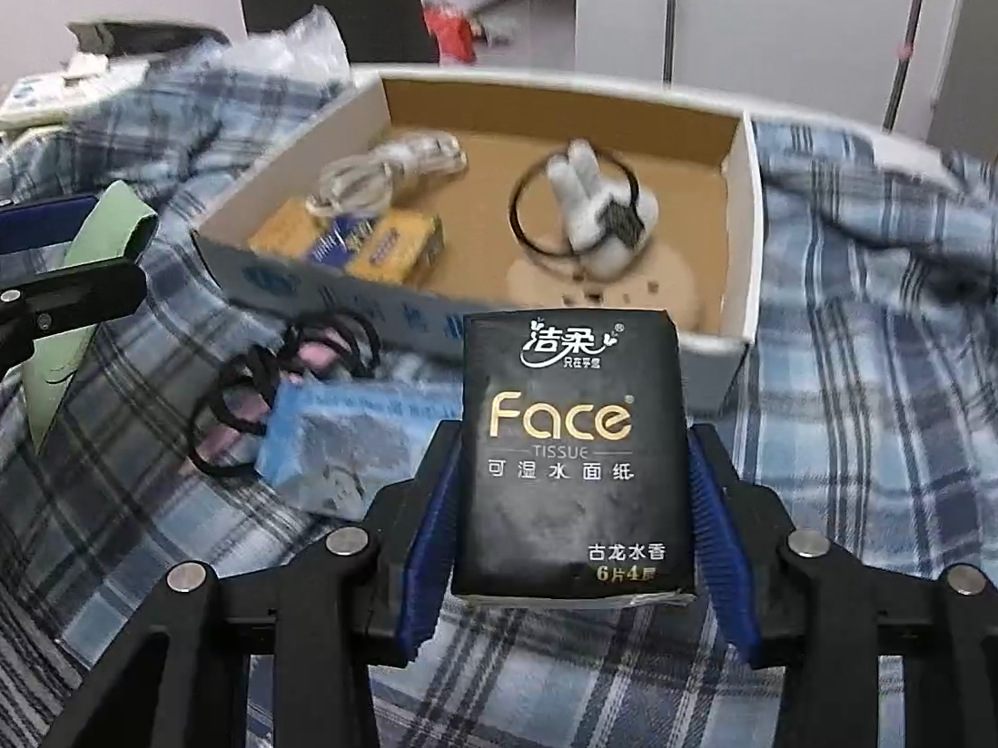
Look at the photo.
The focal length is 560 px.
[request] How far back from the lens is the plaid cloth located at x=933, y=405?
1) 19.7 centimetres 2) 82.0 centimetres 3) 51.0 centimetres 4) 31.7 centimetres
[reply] 1) 19.7 centimetres
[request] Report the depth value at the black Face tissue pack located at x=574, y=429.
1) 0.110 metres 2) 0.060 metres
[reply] 1) 0.110 metres
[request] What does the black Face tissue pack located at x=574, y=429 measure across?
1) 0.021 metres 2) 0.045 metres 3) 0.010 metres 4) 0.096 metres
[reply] 2) 0.045 metres
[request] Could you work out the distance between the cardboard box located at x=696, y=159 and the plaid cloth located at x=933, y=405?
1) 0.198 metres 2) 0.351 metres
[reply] 1) 0.198 metres
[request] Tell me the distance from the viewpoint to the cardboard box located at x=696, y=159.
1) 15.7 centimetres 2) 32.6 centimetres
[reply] 2) 32.6 centimetres
